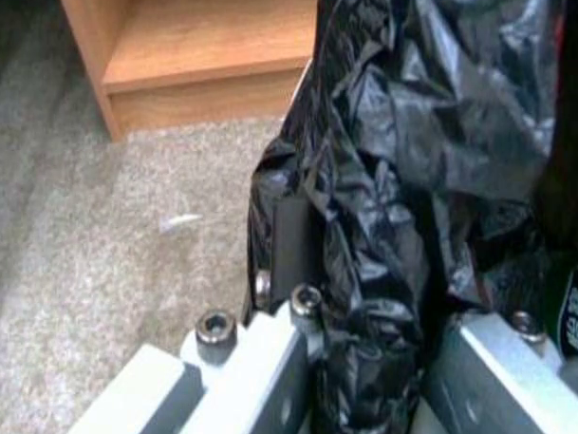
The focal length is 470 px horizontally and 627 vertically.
**How far away from the viewer does the surface at (x=386, y=301) sit (cm)? Just the number.**
8.8

**Which is the more distant of the surface at (x=104, y=60) and the surface at (x=527, y=377)?**
surface at (x=104, y=60)

**How far does the surface at (x=358, y=337) lie from the point of view of this shot (cm)? Just the number.**
8.9

**Is the surface at (x=87, y=209) nearer the camera than the surface at (x=303, y=338), or is it the reverse?**
surface at (x=303, y=338)

**The surface at (x=484, y=366) is how far from the camera (cm)? Just the number.**
8.2

**Work out how far the surface at (x=386, y=301) is from the surface at (x=484, y=366). [cm] Just the number.**
1.9

